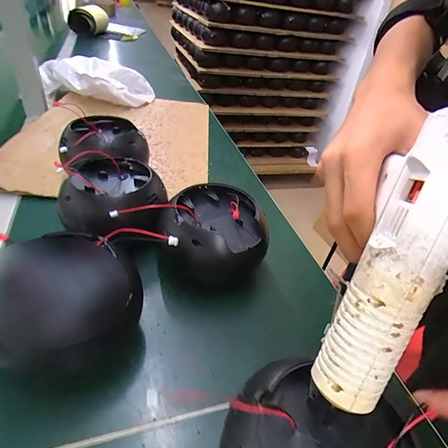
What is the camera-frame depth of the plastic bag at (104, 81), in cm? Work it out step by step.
Edges: (41, 79), (148, 82)
Physical size across the line of sight ≈ 28.1 cm
Size in the image = √((148 − 41)² + (82 − 79)²) = 107 px
Focal length ≈ 320 px
Depth = focal length × physical size / size in the image = 320 × 28.1 / 107 = 84.0 cm
